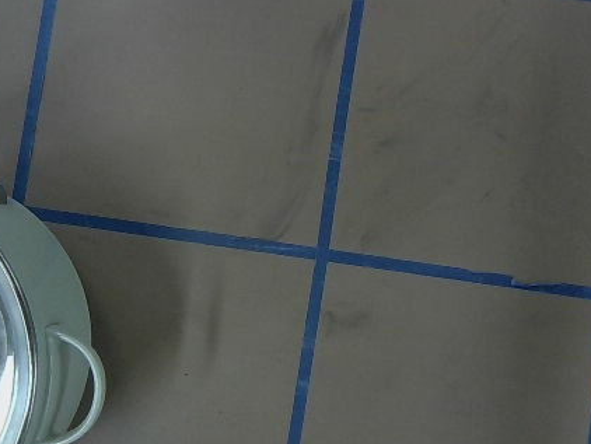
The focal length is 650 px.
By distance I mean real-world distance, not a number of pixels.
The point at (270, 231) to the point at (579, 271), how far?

24.8 cm

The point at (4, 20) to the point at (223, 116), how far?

18.9 cm

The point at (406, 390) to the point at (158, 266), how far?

21.9 cm

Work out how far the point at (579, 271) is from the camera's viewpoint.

52.3 cm

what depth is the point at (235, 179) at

51.2 cm

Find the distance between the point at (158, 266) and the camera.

50.7 cm

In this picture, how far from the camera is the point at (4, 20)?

50.7 cm

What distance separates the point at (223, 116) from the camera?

51.3 cm

